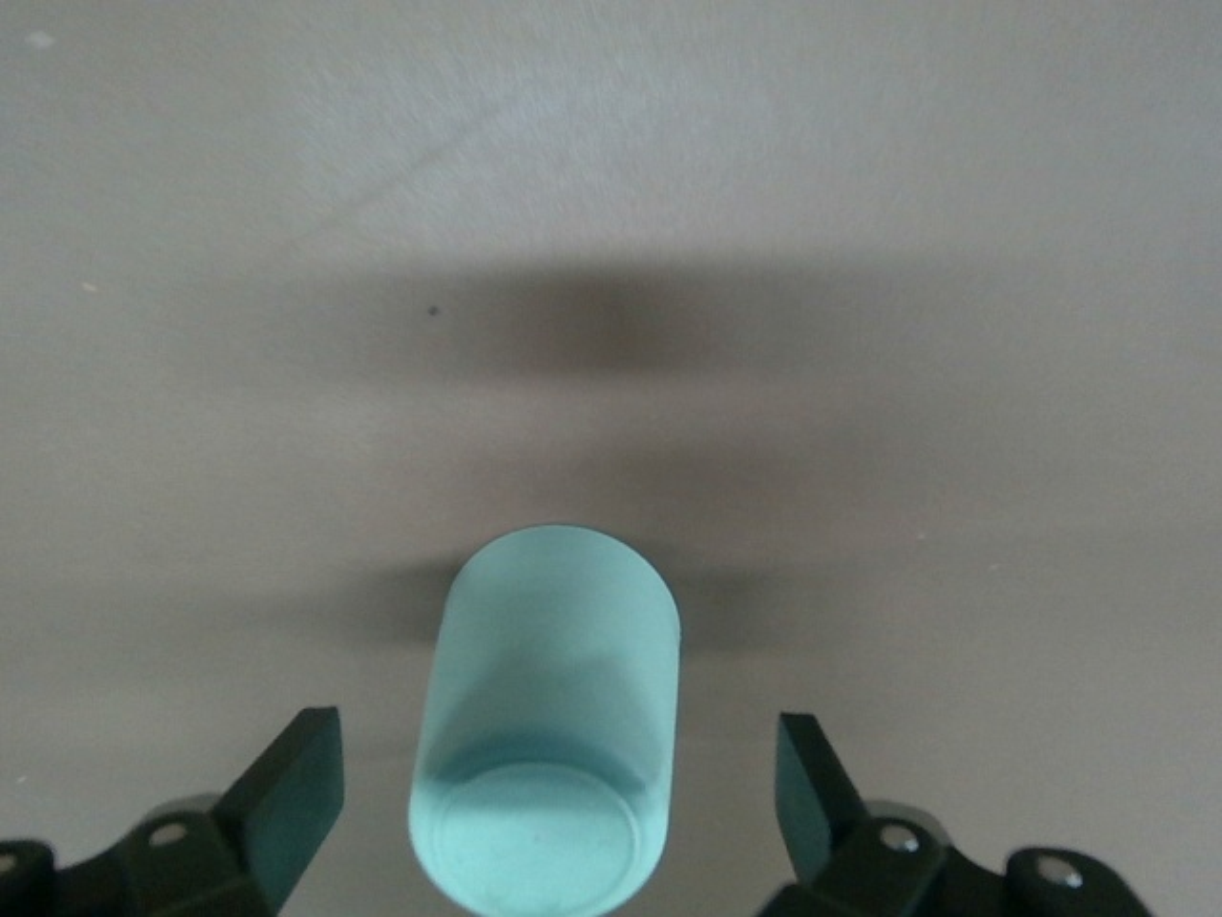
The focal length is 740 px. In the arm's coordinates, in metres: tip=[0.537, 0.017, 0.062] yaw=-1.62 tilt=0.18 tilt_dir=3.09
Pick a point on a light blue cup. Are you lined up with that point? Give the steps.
Light blue cup: pixel (545, 755)
Where the gripper would land: (567, 730)
Offset right in the image ≈ -0.002 m
Offset up in the image ≈ 0.009 m, after correcting for the viewing angle (in raw pixels, the point is below the landing spot)
Image right, in the arm's axes = (cos(yaw), sin(yaw)) = (cos(-1.62), sin(-1.62)) = (-0.049, -0.999)
Image up, in the arm's axes = (-sin(yaw), cos(yaw)) = (0.999, -0.049)
Move = offset right × image right + offset up × image up = -0.002 × (-0.049, -0.999) + 0.009 × (0.999, -0.049) = (0.009, 0.002) m
Target = tip + move = (0.537, 0.017) + (0.009, 0.002) = (0.546, 0.019) m
Distance to move = √(0.009² + 0.002²) = 0.009 m
Lined up (within 0.02 m)? 0.009 < 0.02, so yes
